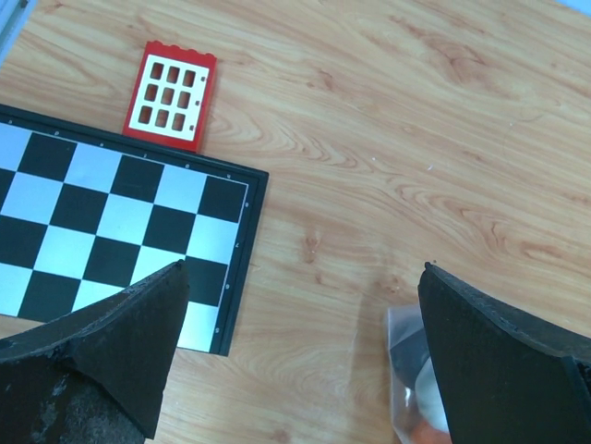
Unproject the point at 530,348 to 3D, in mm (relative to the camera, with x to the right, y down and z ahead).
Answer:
(47, 25, 77)

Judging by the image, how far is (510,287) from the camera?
0.41 metres

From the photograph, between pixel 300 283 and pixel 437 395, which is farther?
pixel 300 283

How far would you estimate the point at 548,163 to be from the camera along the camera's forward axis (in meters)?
0.46

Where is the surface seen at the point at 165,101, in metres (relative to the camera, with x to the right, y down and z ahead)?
(-0.116, -0.108, 0.360)

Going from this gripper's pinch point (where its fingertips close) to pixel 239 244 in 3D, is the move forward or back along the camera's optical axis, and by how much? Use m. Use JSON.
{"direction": "forward", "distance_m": 0.187}

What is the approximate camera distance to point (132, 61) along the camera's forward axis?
392mm

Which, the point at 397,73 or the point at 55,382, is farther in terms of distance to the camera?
the point at 397,73

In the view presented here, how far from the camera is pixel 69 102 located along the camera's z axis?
37.3 centimetres

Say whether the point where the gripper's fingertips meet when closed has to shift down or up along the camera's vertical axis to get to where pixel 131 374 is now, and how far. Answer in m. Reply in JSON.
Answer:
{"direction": "down", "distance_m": 0.019}

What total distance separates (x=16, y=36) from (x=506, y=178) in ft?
1.71

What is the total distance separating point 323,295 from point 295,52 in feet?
0.84

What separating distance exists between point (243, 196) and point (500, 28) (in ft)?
1.30

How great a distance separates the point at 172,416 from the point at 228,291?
0.384 feet

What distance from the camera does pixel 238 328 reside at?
35.8 centimetres

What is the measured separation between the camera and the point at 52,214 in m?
0.32

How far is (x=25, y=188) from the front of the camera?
316 mm

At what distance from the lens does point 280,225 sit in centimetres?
38.4

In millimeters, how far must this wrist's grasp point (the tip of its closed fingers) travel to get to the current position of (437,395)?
212

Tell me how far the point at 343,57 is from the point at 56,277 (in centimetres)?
34.9

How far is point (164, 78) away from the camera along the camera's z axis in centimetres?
35.9

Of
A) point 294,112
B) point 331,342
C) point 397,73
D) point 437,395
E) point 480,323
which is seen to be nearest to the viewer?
point 480,323

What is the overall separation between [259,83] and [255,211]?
149 mm

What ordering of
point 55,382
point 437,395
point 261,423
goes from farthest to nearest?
point 261,423
point 437,395
point 55,382

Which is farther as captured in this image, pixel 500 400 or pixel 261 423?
pixel 261 423

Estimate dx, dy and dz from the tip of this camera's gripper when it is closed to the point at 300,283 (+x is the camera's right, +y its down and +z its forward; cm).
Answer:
(0.2, 3.9, 22.7)

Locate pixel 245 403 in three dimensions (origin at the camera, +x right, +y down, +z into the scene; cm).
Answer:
(-4.4, 15.8, 34.6)
